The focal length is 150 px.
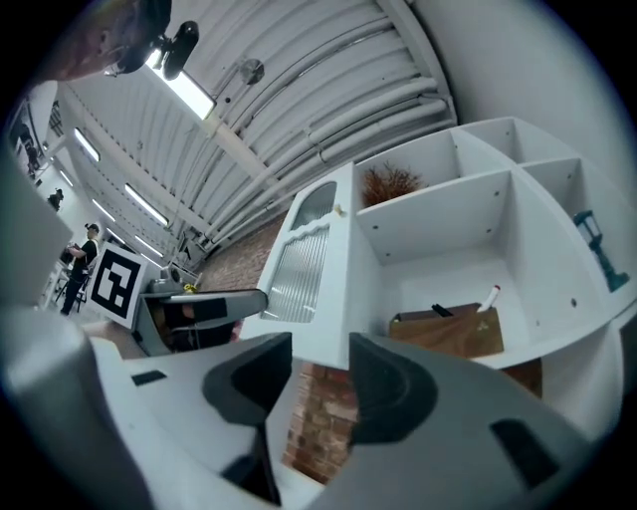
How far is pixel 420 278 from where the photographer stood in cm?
40.4

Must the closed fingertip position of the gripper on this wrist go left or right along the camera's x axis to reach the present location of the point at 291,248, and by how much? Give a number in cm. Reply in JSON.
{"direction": "left", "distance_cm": 7.4}

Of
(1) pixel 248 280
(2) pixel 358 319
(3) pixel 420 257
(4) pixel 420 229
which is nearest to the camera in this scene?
(2) pixel 358 319

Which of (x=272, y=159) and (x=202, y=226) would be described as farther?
(x=202, y=226)

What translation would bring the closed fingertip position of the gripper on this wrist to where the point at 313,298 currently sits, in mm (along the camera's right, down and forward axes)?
(-3, 28, 176)

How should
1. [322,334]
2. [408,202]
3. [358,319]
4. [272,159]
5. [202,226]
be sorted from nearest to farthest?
[322,334] → [358,319] → [408,202] → [272,159] → [202,226]

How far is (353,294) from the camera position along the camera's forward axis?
0.258m

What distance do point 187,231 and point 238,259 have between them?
7.850 feet

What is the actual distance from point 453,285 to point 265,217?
1.895m

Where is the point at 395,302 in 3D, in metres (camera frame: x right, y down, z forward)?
(0.233, 0.138, 0.414)

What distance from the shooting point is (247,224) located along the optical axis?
190.7 centimetres

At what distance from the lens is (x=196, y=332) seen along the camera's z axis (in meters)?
0.128

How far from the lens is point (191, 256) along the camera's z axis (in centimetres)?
280.3

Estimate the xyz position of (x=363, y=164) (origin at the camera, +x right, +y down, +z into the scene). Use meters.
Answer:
(0.178, -0.359, 0.524)

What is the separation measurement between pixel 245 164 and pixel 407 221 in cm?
169.0

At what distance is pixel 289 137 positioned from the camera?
128.1 centimetres

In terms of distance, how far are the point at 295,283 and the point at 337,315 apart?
0.149m

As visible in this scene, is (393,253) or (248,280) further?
(248,280)

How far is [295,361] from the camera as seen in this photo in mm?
451

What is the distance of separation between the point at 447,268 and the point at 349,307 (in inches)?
14.13

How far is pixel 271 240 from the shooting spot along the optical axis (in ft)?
4.524

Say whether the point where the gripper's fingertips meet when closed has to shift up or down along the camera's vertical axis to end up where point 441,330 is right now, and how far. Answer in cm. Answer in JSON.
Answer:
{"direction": "down", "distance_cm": 6.9}

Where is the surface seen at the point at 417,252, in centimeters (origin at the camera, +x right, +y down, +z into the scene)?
(30.6, -1.2, 41.6)

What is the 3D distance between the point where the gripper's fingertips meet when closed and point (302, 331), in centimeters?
15.7

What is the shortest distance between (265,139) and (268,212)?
815 millimetres

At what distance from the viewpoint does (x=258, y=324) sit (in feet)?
1.058

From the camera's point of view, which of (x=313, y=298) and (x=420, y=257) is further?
(x=420, y=257)
